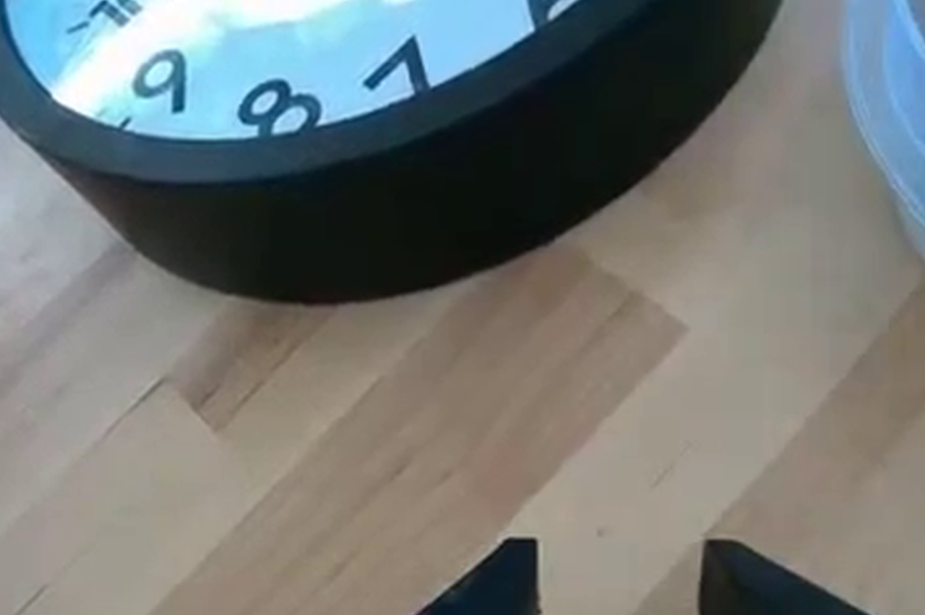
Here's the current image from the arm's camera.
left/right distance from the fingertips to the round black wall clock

4.3cm to the left

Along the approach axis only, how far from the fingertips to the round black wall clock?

about 6.3cm

